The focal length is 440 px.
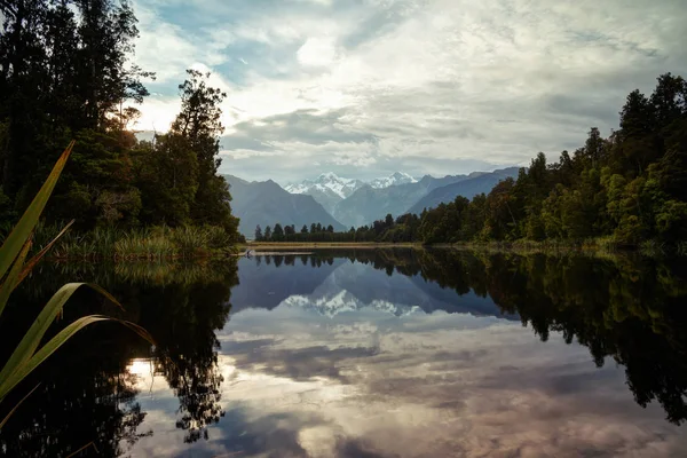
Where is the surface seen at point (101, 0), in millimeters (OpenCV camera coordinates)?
(-21011, -19819, 37875)

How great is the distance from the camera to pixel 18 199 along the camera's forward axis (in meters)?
32.9

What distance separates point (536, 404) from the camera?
5504mm

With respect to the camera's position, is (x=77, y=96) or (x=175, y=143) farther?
(x=175, y=143)

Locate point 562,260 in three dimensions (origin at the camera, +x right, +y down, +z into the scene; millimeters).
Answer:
(19809, 2845, 39438)

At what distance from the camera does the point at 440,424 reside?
4.87 metres

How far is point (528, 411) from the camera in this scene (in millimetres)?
5254

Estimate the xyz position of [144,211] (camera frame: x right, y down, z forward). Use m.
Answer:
(-18.89, -1.69, 41.50)

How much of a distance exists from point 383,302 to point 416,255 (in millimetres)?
55223

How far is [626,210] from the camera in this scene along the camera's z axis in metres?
60.4

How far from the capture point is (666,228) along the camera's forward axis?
5519 cm

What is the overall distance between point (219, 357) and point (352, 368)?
2481mm

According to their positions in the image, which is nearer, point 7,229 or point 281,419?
point 281,419

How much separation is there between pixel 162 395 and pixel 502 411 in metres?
4.43

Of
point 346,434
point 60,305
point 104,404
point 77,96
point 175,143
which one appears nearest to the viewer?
point 60,305

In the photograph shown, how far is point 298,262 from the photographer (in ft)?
160

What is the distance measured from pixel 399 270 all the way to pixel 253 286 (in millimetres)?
15289

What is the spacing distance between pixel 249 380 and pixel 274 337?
11.7 feet

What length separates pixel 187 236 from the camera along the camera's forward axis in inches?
1587

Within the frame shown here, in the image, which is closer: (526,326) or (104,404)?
(104,404)

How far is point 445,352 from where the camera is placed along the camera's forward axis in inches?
334

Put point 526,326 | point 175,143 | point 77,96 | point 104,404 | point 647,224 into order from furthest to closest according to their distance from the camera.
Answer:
point 647,224 > point 175,143 > point 77,96 > point 526,326 > point 104,404

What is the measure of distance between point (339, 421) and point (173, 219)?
4282 centimetres
